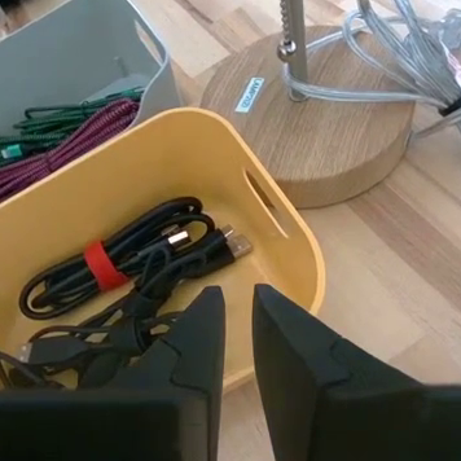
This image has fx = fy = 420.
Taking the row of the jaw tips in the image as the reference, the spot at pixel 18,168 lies above it.
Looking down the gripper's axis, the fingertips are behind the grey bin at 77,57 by 0.285 m.
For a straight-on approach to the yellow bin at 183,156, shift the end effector 0.020 m to the left and 0.010 m up.
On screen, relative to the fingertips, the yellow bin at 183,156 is higher.
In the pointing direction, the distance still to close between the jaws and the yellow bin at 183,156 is 0.153 m.
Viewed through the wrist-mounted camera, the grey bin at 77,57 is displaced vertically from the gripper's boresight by 0.069 m up.
